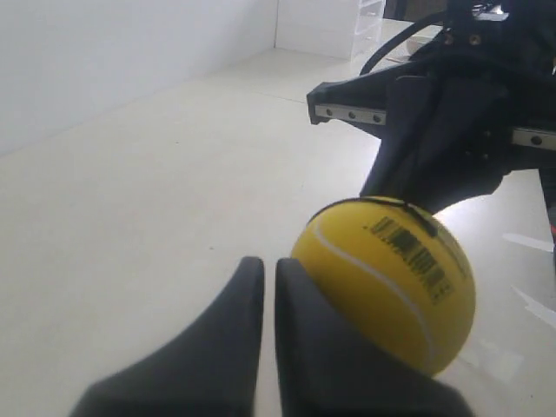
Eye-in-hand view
[request] Between point (x=305, y=162) and point (x=271, y=194), which is further from where the shot was taken?
[reply] point (x=305, y=162)
[request] Point (x=195, y=361) and point (x=38, y=87): which of them is farther from the lens?
[reply] point (x=38, y=87)
[request] Measure how far point (x=538, y=351) and point (x=197, y=147) are from each other.
[reply] about 0.48 m
[request] In terms of depth, which comes first from the camera: point (x=197, y=147) or point (x=538, y=351)?
[reply] point (x=538, y=351)
[request] What's the distance to point (x=62, y=92) from the camera position?
[reply] about 0.64 m
[request] Next, the distance between point (x=271, y=194) and point (x=195, y=361).
[reply] about 0.47 m
